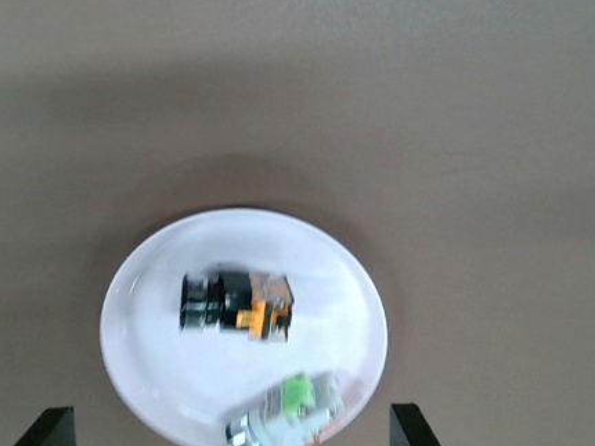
### which way to nudge the arm for the plate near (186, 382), left or right
Tell me briefly.
I'd say left.

### How far to go forward till I'm level with the plate in cm? Roughly is fine. Tell me briefly.
I'd say 20 cm.

